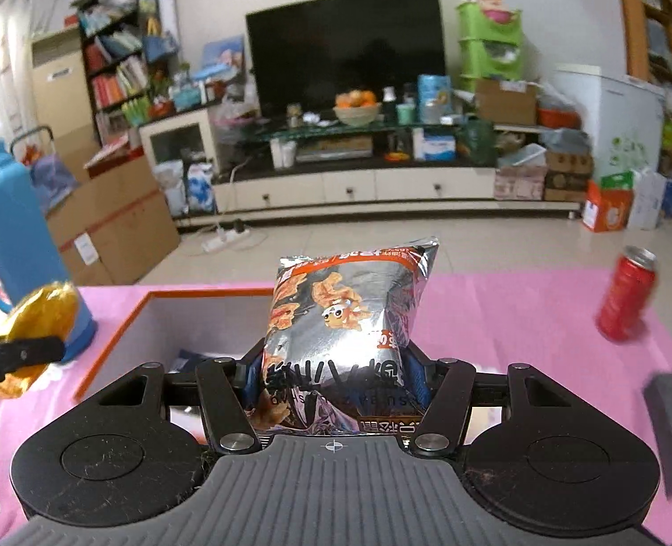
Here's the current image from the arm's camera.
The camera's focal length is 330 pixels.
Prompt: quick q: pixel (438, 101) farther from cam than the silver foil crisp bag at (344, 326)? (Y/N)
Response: Y

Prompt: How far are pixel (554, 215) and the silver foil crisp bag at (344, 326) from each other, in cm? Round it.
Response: approximately 180 cm

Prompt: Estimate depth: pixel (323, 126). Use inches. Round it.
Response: approximately 58 in

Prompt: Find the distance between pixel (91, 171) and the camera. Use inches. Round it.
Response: approximately 59 in

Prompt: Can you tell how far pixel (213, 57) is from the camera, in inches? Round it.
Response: approximately 68 in

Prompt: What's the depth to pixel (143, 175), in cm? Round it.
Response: approximately 141 cm

